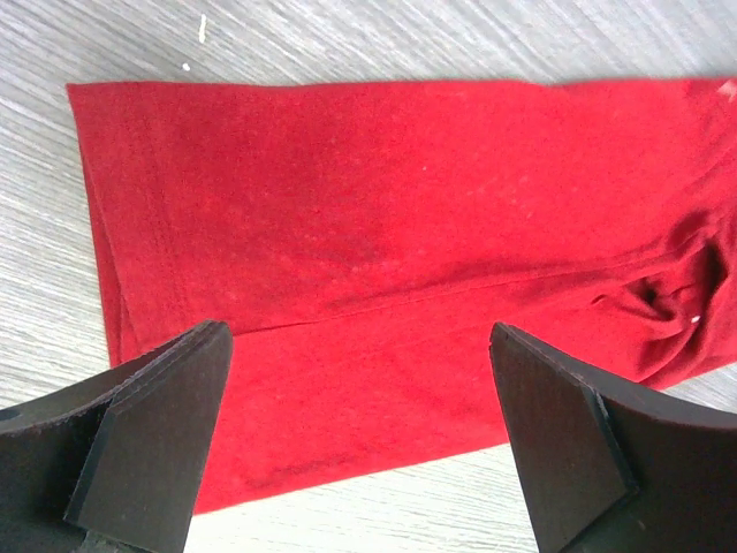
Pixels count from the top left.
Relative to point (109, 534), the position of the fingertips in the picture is higher.
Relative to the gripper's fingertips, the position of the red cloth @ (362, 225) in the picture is higher.
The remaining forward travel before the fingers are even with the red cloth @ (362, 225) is 9.0 centimetres.
